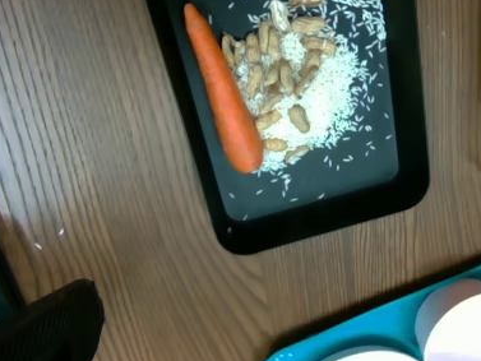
| the teal tray seen at [382, 327] lateral offset from jaws | 9 cm to the right. |
| the teal tray seen at [382, 327] observed depth | 45 cm. |
